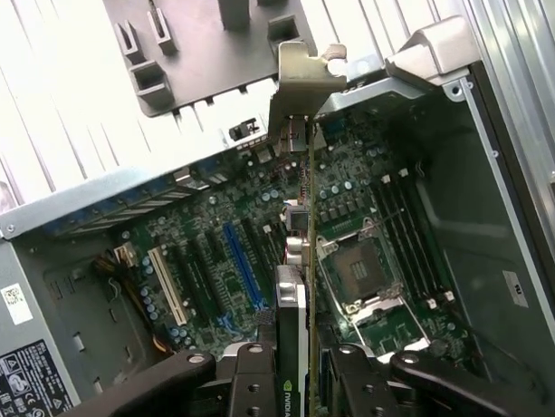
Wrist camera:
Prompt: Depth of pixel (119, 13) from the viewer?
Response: Close to 39.1 centimeters.

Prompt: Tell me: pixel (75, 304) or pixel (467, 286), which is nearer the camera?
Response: Pretty sure it's pixel (75, 304).

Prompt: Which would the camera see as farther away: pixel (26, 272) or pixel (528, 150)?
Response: It's pixel (528, 150).

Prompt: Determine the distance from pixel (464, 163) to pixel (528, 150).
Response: About 20.3 centimeters.

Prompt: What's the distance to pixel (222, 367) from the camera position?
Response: 10.4 centimeters or so.

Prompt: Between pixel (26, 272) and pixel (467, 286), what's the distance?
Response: Close to 39.1 centimeters.

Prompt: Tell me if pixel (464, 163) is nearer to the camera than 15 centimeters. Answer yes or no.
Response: no

